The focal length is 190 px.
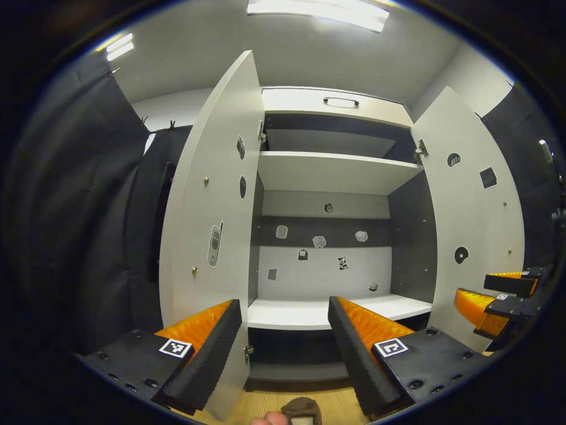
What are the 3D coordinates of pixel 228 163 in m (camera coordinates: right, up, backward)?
(-0.080, 0.082, -0.261)

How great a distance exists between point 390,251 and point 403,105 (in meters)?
0.701

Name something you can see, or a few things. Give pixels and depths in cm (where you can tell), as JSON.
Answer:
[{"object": "shoe cabinet", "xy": [321, 177], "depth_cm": 63.0}, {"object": "brown shoe", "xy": [302, 408]}, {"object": "wooden floor", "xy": [262, 401]}]

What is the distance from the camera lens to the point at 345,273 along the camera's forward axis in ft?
2.278

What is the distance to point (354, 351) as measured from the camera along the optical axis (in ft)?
0.230

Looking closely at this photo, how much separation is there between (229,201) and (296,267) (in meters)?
0.519

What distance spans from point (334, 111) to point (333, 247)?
0.576 meters

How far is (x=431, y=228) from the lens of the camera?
0.432 metres

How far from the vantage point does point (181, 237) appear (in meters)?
0.143

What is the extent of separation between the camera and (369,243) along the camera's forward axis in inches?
28.30

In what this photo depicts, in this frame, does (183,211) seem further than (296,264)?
No

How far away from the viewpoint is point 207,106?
0.599 ft

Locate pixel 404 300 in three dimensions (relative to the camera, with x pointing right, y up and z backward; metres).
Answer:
(0.403, -0.331, -0.468)

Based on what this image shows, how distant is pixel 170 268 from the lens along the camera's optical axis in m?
0.124

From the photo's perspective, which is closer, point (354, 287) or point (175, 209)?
point (175, 209)

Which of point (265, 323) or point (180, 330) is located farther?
point (265, 323)

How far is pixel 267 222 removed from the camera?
74.3 cm

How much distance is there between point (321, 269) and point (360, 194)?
0.393 metres
